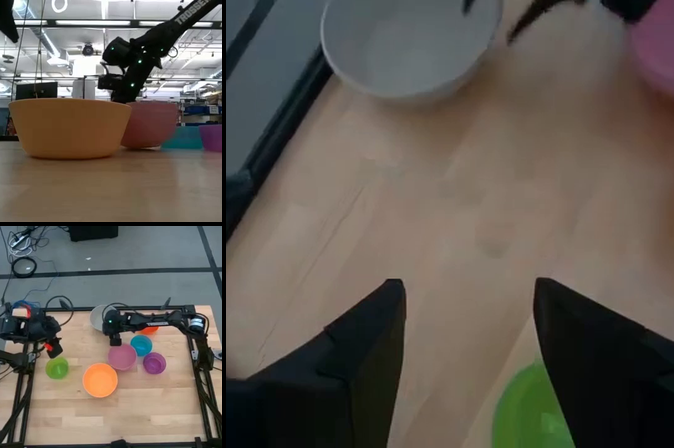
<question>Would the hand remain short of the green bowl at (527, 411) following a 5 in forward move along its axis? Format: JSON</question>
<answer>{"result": true}</answer>
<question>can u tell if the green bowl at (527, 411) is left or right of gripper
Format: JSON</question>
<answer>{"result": "right"}</answer>
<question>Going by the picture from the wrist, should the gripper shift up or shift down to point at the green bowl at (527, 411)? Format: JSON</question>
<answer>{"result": "down"}</answer>
